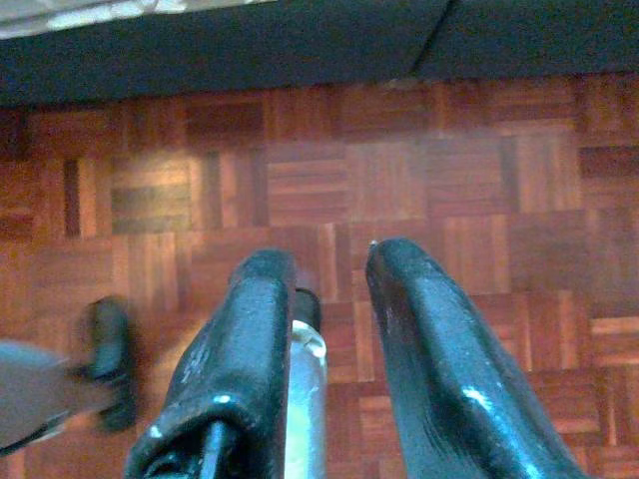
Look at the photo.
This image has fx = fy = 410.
Prompt: Give me the range from the camera to pixel (134, 129). Roughly is fine. Tell me briefly.
Response: I'd say 677 mm.

Prompt: What is the depth value of pixel (280, 296)? Roughly is fine. Tell me briefly.
Response: Around 70 mm.

Prompt: How far is pixel (434, 115) from where the picture was taken? Roughly is fine. Tell me briefly.
Response: Looks like 670 mm.

Prompt: What distance is pixel (221, 180) from the camera at? Roughly is fine. Tell me briefly.
Response: It's about 676 mm away.

Prompt: If I'm looking through this camera, how far away is pixel (569, 189)? Roughly is fine. Tell me briefly.
Response: About 670 mm from the camera.

